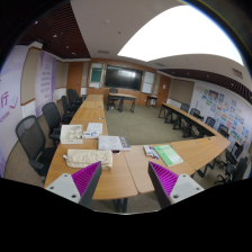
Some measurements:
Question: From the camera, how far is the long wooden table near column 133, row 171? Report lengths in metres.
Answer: It's about 0.642 m away.

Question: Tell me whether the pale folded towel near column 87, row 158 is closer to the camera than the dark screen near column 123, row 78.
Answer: yes

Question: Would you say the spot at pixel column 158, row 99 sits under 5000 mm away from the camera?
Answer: no

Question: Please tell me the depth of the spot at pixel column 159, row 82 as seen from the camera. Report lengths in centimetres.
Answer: Looks like 627.2 cm.

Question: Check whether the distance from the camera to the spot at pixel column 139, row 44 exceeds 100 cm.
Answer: yes

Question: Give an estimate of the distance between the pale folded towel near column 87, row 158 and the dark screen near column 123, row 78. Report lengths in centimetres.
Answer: About 573.7 cm.

